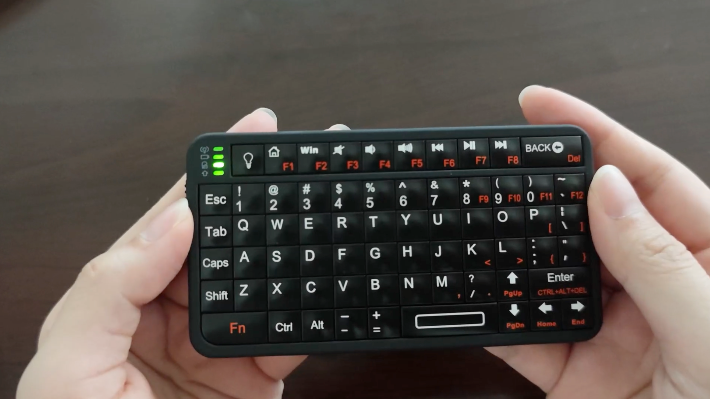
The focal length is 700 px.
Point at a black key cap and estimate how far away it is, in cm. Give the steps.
Pixel: (449, 319)
Edges: (402, 322), (497, 317)
Size in the image = √((497 - 402)² + (322 - 317)²) = 95 px
True size ≈ 3.6 cm
Depth = focal length × true size / size in the image = 700 × 3.6 / 95 = 26.5 cm
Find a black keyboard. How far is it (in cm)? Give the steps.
Pixel: (390, 239)
Edges: (192, 248), (589, 236)
Size in the image = √((589 - 192)² + (248 - 236)²) = 397 px
True size ≈ 15.0 cm
Depth = focal length × true size / size in the image = 700 × 15.0 / 397 = 26.4 cm
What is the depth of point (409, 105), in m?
0.307
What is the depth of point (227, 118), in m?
0.306
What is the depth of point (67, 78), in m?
0.311
